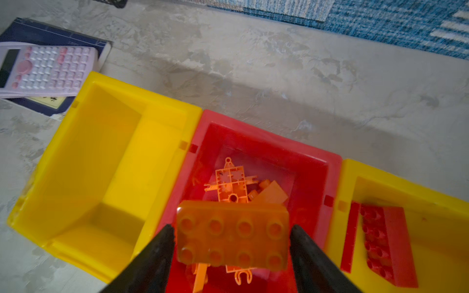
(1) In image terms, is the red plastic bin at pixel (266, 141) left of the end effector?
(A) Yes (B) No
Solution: (B)
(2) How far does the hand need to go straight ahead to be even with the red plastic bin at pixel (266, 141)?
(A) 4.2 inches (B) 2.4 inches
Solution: (B)
